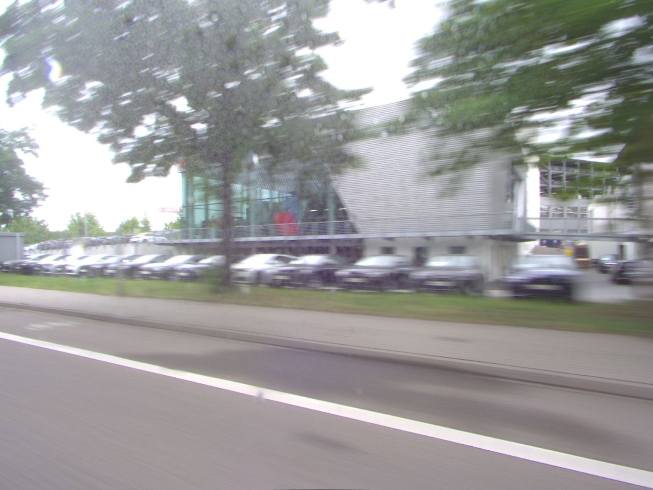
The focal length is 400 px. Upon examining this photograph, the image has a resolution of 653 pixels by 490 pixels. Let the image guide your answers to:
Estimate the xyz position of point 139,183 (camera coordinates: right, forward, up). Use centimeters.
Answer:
(-779, 1658, 243)

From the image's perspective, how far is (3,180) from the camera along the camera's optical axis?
819 inches

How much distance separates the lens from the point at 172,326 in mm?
8104

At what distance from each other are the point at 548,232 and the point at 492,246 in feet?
11.6

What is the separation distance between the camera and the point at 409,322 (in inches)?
302

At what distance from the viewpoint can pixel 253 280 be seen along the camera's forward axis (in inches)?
613

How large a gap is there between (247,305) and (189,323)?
2067 millimetres

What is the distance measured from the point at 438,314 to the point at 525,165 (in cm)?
459

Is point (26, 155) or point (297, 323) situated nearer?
point (297, 323)

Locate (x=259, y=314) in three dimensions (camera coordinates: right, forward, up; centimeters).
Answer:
(-148, 882, -148)

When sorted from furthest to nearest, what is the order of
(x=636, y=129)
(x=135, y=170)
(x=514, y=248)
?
1. (x=514, y=248)
2. (x=135, y=170)
3. (x=636, y=129)

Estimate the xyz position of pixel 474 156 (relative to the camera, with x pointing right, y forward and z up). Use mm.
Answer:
(3558, 9724, 2049)

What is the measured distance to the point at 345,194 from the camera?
30.9 m

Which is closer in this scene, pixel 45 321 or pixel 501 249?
pixel 45 321

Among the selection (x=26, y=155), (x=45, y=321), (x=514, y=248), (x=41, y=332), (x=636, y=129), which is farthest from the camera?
(x=514, y=248)

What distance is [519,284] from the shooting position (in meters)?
10.6

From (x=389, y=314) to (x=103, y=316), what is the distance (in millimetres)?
6664

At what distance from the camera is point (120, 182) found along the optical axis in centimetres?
1288

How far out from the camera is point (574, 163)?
12.4 m

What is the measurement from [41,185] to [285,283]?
1766 cm

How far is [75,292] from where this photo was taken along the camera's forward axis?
44.3 feet

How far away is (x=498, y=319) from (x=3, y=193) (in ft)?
79.6

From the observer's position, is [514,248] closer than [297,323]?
No
